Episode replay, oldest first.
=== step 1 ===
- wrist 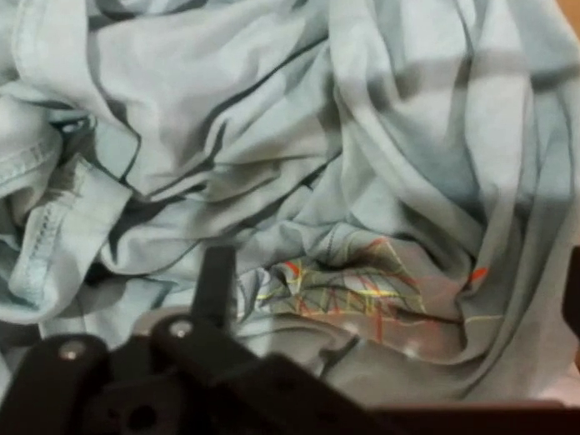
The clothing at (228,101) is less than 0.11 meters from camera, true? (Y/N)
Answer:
N
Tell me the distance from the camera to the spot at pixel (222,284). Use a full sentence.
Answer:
The z-distance from the camera to the spot at pixel (222,284) is 0.135 meters.
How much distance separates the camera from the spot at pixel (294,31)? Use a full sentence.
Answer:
The estimated depth of the spot at pixel (294,31) from the camera is 0.210 meters.
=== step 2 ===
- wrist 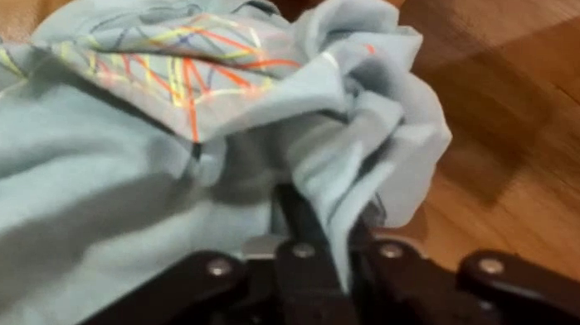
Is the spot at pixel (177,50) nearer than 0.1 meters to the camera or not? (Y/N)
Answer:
N
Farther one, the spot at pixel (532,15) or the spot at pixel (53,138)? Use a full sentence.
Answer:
For the spot at pixel (532,15) versus the spot at pixel (53,138), the deeper object is the spot at pixel (532,15).
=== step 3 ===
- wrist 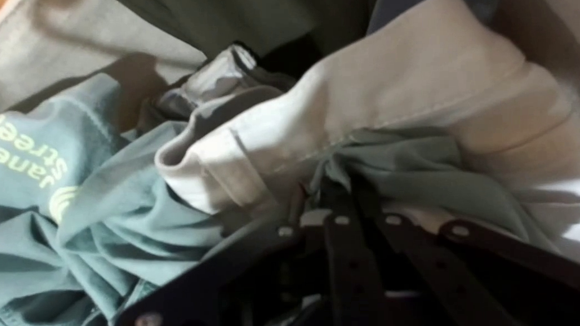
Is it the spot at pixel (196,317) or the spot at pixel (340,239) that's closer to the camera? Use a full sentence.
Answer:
Weighing the spot at pixel (196,317) against the spot at pixel (340,239) for camera distance, the nearer is the spot at pixel (196,317).
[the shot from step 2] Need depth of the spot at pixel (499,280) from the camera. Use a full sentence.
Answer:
The image puts the spot at pixel (499,280) at a depth of 0.122 meters.
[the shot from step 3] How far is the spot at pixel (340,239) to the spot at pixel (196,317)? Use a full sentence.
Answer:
A string stretched from the spot at pixel (340,239) to the spot at pixel (196,317) would measure 0.045 meters.
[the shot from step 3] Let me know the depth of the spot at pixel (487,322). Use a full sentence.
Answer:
The estimated depth of the spot at pixel (487,322) from the camera is 0.077 meters.
